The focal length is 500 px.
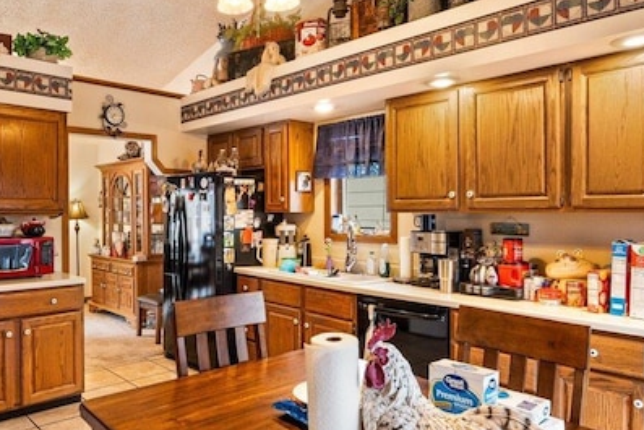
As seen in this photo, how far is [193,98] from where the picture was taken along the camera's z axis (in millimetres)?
4901

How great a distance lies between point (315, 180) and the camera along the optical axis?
470 centimetres

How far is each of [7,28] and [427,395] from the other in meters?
4.71

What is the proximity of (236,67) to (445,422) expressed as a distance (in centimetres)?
415

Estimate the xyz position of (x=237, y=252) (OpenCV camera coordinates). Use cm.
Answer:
(-78, 34, 450)

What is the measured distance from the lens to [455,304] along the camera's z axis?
3.01 metres

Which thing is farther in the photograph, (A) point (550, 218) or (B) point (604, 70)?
(A) point (550, 218)

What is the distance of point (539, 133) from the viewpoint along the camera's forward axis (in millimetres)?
3009

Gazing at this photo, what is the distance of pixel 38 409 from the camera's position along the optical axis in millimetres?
3273

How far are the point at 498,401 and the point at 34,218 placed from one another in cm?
376

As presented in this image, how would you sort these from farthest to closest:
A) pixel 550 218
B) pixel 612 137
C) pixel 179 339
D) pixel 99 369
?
pixel 99 369 > pixel 550 218 > pixel 612 137 > pixel 179 339

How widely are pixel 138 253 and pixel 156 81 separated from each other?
210 cm

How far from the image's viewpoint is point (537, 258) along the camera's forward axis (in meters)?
3.39

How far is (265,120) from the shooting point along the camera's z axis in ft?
14.9

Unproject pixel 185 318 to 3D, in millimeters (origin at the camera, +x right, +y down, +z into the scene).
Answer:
(-499, 378, 1774)

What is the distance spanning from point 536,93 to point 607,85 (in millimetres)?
340

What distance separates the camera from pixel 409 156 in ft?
11.8

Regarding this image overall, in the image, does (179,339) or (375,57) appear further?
(375,57)

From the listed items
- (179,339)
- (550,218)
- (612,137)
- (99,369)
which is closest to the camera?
(179,339)

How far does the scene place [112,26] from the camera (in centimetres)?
470

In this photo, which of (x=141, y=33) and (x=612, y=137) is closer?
(x=612, y=137)

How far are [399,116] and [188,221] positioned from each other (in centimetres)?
208

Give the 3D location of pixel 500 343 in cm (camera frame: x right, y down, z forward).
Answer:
(57, 42, 173)
